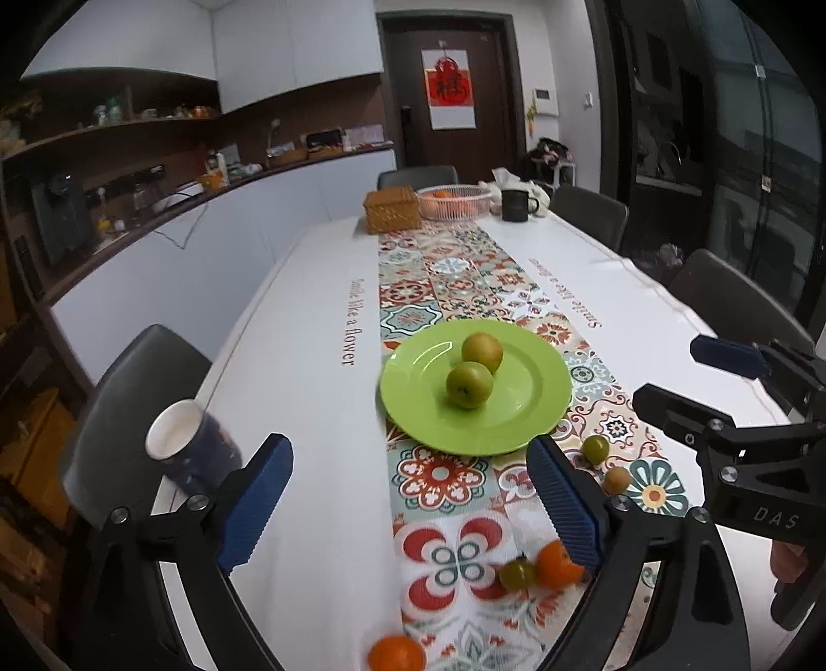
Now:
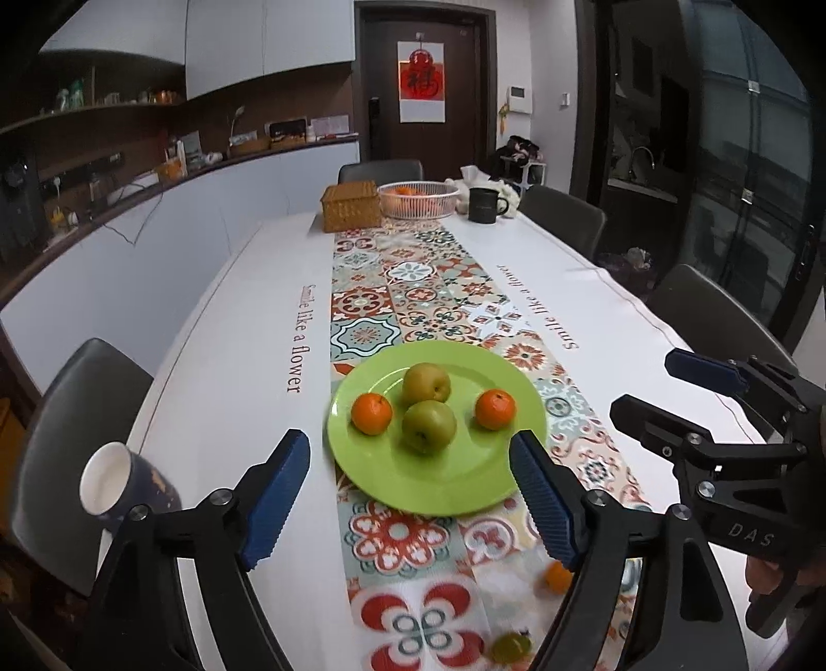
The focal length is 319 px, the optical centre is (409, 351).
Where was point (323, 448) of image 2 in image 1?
[376, 407]
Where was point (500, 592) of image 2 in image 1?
[529, 528]
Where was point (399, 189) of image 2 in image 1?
[435, 193]
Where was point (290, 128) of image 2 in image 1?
[326, 138]
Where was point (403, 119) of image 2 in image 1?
[435, 126]
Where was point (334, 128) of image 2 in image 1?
[369, 137]
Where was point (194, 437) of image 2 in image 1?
[256, 405]
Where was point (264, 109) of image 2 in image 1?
[298, 121]
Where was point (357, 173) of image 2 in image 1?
[395, 179]
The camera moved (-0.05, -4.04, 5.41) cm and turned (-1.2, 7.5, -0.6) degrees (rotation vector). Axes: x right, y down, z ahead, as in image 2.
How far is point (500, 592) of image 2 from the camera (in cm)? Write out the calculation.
In image 1: (529, 528)
Lens distortion: too large to triangulate
Estimated depth ≈ 18.7 cm
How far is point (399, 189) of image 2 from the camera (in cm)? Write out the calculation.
In image 1: (435, 193)
Lens distortion: too large to triangulate
Estimated depth ≈ 95.6 cm
